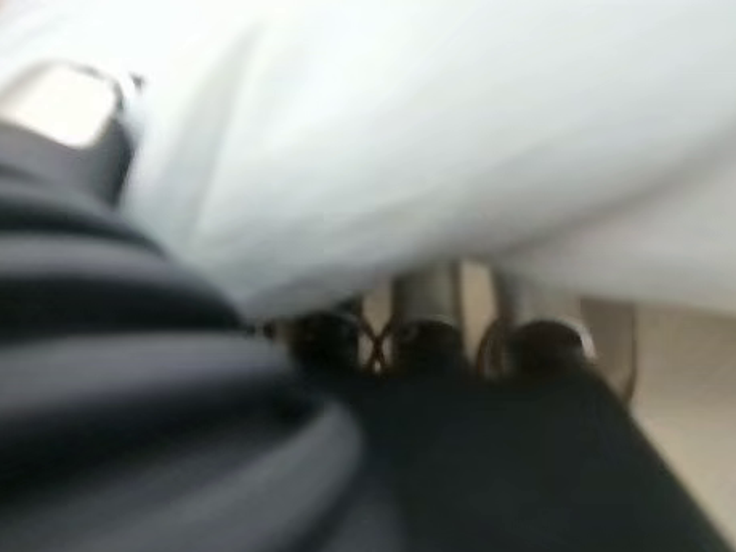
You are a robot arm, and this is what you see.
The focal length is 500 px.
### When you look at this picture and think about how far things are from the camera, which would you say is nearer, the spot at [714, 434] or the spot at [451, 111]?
spot at [451, 111]

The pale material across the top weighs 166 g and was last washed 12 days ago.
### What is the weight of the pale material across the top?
It weighs 166 g.

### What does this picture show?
It is a blurry close-up of pale, cloth-like material across the top, a dark ridged object on the left, and some rounded, tube-like shapes behind a flat black surface.

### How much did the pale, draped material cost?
Can't tell from the photo.

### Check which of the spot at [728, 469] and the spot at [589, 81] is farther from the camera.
spot at [728, 469]

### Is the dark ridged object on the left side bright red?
No, the ridged object on the left is dark grey or black.

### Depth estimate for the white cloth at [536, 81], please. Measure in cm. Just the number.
7.5

